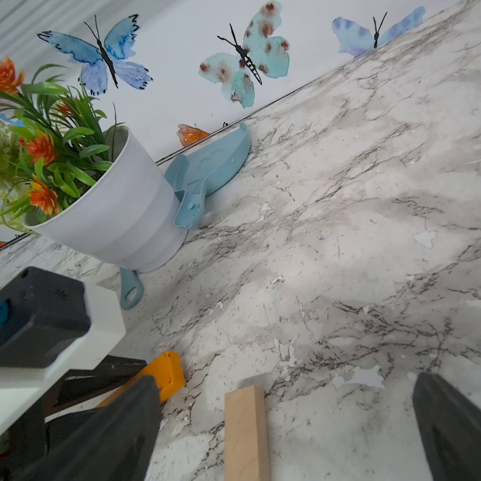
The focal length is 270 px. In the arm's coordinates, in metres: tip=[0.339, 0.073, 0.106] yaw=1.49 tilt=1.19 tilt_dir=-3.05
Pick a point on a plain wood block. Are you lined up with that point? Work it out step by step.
Plain wood block: pixel (245, 451)
Where the gripper would land if it went straight down: (344, 429)
Error right in the picture ≈ -0.060 m
Error up in the picture ≈ -0.011 m
Picture right, in the arm's axes = (cos(yaw), sin(yaw)) = (cos(1.49), sin(1.49)) = (0.081, 0.997)
Picture up, in the arm's axes = (-sin(yaw), cos(yaw)) = (-0.997, 0.081)
Move = error right · picture right + error up · picture up = -0.060 · (0.081, 0.997) + (-0.011) · (-0.997, 0.081) = (0.006, -0.061) m
New position = tip + move = (0.339, 0.073) + (0.006, -0.061) = (0.345, 0.012) m
Distance to move = √(0.006² + (-0.061)²) = 0.061 m
Lined up (within 0.02 m)? 0.061 ≥ 0.02, so no
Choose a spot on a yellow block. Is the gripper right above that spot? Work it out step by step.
Yellow block: pixel (165, 368)
Where the gripper would land if it went straight down: (344, 429)
Error right in the picture ≈ -0.138 m
Error up in the picture ≈ 0.041 m
Picture right, in the arm's axes = (cos(yaw), sin(yaw)) = (cos(1.49), sin(1.49)) = (0.081, 0.997)
Picture up, in the arm's axes = (-sin(yaw), cos(yaw)) = (-0.997, 0.081)
Move = error right · picture right + error up · picture up = -0.138 · (0.081, 0.997) + 0.041 · (-0.997, 0.081) = (-0.052, -0.134) m
New position = tip + move = (0.339, 0.073) + (-0.052, -0.134) = (0.287, -0.061) m
Distance to move = √((-0.052)² + (-0.134)²) = 0.144 m
Lined up (within 0.02 m)? 0.144 ≥ 0.02, so no
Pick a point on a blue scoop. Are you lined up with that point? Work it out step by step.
Blue scoop: pixel (192, 166)
Where the gripper would land if it went straight down: (344, 429)
Error right in the picture ≈ -0.191 m
Error up in the picture ≈ 0.328 m
Picture right, in the arm's axes = (cos(yaw), sin(yaw)) = (cos(1.49), sin(1.49)) = (0.081, 0.997)
Picture up, in the arm's axes = (-sin(yaw), cos(yaw)) = (-0.997, 0.081)
Move = error right · picture right + error up · picture up = -0.191 · (0.081, 0.997) + 0.328 · (-0.997, 0.081) = (-0.342, -0.164) m
New position = tip + move = (0.339, 0.073) + (-0.342, -0.164) = (-0.003, -0.091) m
Distance to move = √((-0.342)² + (-0.164)²) = 0.379 m
Lined up (within 0.02 m)? 0.379 ≥ 0.02, so no
